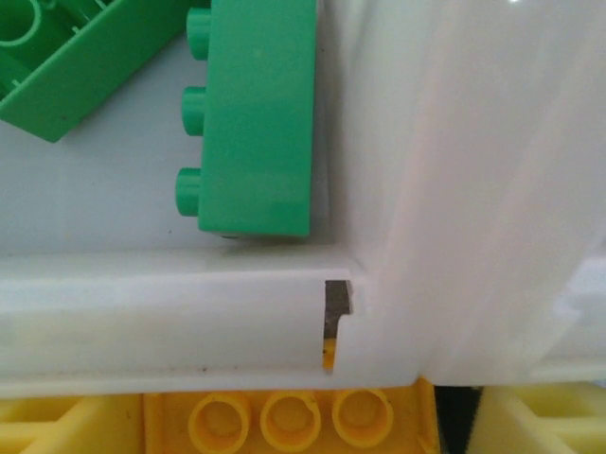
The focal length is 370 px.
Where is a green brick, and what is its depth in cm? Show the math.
Pixel: (256, 113)
Edges: (182, 114), (313, 118)
Apparent size = sqrt((313 - 182)^2 + (118 - 114)^2) = 131 px
True size ≈ 2.5 cm
Depth = focal length * true size / apparent size = 370 * 2.5 / 131 = 7.1 cm
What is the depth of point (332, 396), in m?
0.08
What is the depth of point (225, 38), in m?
0.07
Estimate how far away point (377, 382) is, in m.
0.06
